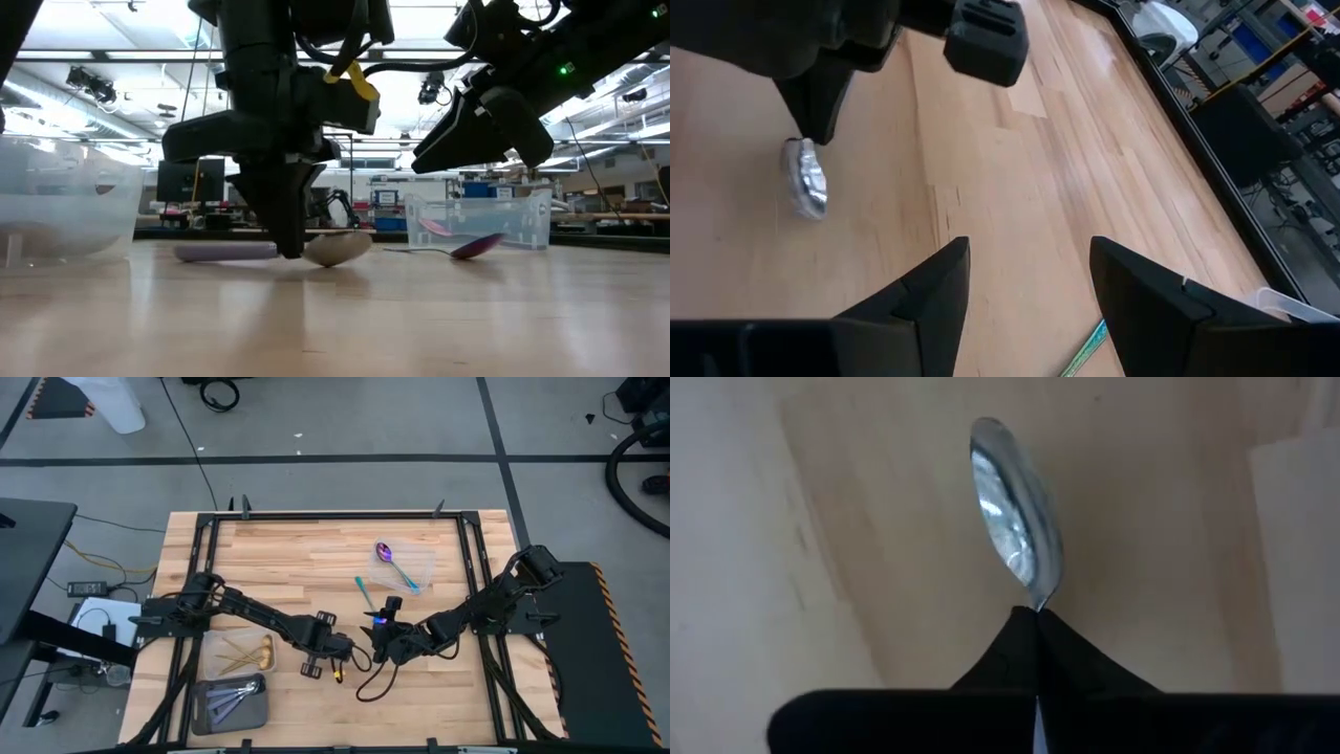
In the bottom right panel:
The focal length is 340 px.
The real width of the silver spoon at (x=1016, y=513) is roughly 2 cm.
A ruler laid along the silver spoon at (x=1016, y=513) would read about 6 cm.
